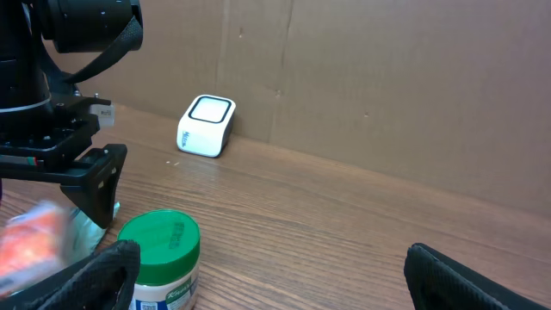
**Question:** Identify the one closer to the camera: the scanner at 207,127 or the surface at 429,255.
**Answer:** surface at 429,255

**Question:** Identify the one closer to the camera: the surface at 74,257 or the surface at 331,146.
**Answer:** surface at 74,257

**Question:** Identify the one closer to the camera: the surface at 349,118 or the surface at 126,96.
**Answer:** surface at 349,118

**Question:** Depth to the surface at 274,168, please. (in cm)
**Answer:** 55.3

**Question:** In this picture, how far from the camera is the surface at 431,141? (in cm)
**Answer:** 56.7

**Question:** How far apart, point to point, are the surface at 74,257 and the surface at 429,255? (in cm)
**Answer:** 32.5

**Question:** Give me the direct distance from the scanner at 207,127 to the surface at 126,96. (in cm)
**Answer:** 34.7

